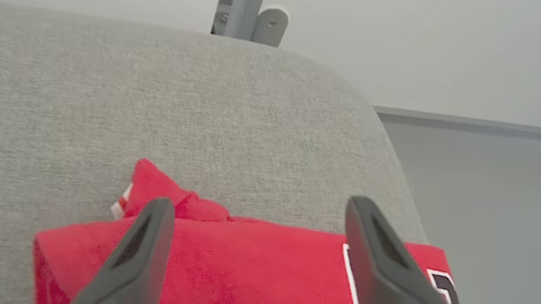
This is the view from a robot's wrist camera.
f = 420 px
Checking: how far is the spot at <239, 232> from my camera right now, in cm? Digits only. 22.1
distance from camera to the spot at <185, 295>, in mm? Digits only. 186
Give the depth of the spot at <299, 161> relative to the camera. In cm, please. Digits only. 32.4
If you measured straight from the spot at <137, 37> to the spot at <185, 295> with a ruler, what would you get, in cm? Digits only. 23.7
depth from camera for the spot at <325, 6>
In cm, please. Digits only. 65.0
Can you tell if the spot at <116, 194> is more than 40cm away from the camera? no
